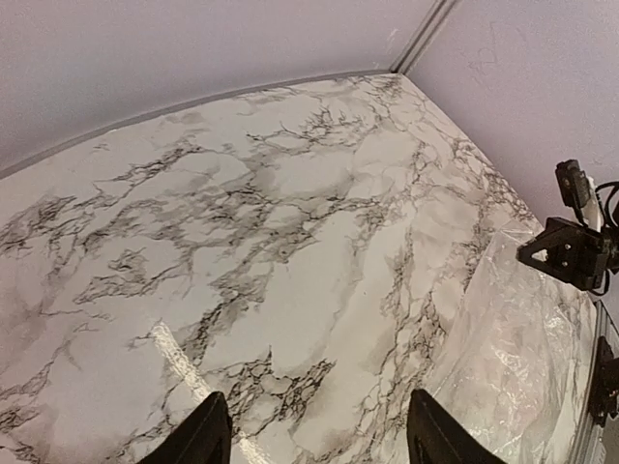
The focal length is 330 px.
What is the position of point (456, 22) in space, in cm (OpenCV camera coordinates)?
(30.2, -46.1, 54.8)

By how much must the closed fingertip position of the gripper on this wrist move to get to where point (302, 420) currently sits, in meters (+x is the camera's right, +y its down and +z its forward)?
(-0.011, 0.091, 0.138)

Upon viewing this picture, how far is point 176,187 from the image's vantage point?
292mm

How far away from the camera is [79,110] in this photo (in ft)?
0.861

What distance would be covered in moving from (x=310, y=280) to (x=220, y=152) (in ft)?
0.553

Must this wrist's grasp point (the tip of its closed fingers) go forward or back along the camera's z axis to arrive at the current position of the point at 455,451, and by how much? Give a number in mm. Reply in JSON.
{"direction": "back", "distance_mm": 36}

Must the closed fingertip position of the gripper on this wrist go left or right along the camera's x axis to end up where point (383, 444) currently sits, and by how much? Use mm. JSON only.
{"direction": "right", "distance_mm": 58}

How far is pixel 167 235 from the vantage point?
26.5 cm

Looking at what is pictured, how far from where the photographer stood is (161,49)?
0.924ft

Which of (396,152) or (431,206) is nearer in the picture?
(431,206)

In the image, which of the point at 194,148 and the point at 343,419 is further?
the point at 194,148

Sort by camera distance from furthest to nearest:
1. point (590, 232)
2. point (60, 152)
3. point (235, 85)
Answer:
1. point (235, 85)
2. point (590, 232)
3. point (60, 152)

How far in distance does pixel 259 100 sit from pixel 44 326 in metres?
0.363

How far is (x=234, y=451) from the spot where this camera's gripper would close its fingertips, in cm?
16.0

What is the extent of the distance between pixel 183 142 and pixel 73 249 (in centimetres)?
16.2

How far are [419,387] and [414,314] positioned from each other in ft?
0.252

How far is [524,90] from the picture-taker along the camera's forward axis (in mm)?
519

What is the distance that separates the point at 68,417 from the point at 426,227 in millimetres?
424

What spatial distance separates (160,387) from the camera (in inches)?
7.99

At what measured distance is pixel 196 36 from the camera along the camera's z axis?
29.9cm

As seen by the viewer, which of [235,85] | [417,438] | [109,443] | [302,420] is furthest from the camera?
[235,85]

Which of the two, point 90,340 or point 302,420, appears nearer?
point 90,340

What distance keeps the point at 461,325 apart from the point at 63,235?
0.418 m

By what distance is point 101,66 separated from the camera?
0.243m

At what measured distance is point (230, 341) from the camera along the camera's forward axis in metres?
0.243

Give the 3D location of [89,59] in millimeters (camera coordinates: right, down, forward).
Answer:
(-216, -171, 228)

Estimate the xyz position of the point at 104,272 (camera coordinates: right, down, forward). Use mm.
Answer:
(-170, 27, 226)
